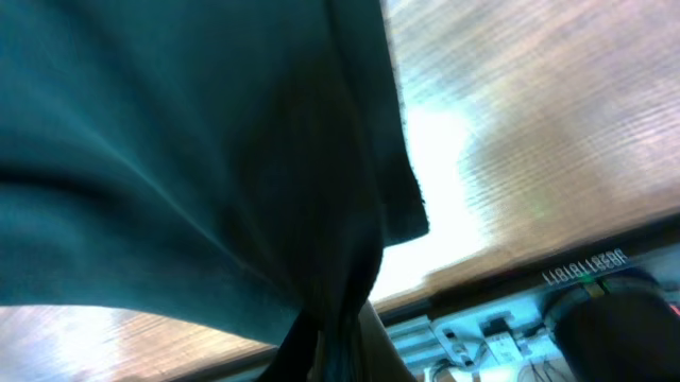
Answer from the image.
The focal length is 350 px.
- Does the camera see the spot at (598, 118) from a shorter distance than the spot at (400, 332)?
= Yes
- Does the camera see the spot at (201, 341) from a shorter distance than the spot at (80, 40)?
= No
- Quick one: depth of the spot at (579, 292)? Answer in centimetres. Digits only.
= 18.5
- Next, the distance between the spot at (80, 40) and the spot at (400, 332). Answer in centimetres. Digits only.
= 26.6
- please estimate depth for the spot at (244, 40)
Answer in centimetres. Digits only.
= 17.0
